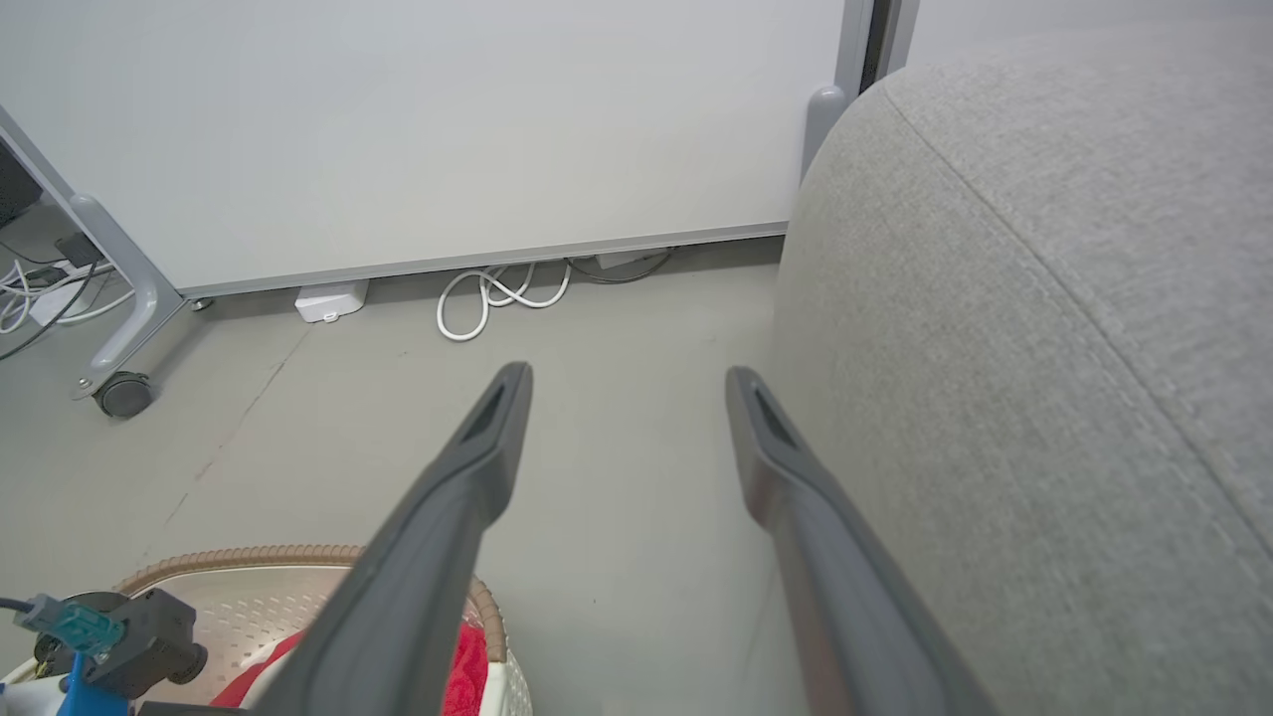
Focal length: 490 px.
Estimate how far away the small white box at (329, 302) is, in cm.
71.3
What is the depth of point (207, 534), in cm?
50.8
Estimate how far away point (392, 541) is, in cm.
6.7
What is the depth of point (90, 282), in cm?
95.2
